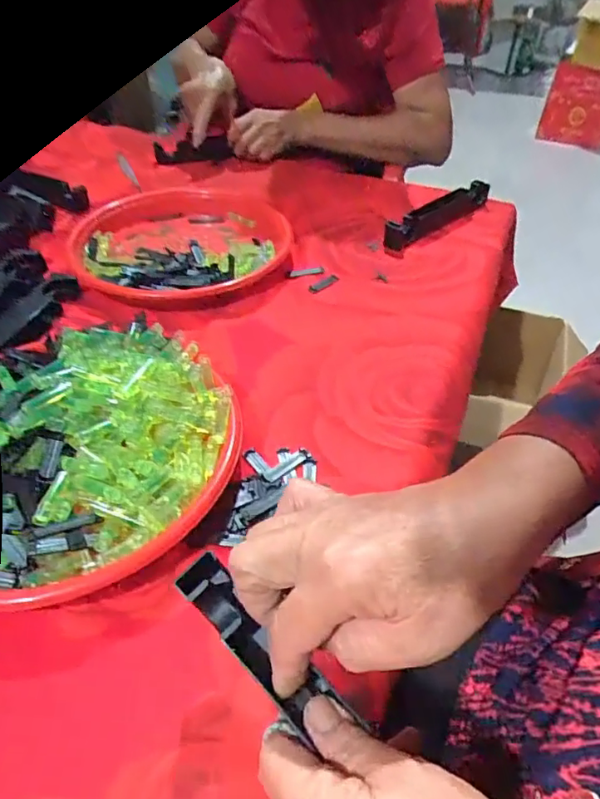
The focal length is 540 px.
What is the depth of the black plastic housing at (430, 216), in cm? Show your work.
Edge pixels: (383, 242), (489, 189)
Physical size ≈ 15.6 cm
Size in pixels = √((489 − 383)² + (242 − 189)²) = 119 px
Depth = focal length × physical size ÷ size in pixels = 540 × 15.6 ÷ 119 = 70.8 cm
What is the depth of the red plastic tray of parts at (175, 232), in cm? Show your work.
Edge pixels: (67, 250), (292, 250)
Physical size ≈ 25.7 cm
Size in pixels = 292 − 67 = 225 px
Depth = focal length × physical size ÷ size in pixels = 540 × 25.7 ÷ 225 = 61.7 cm
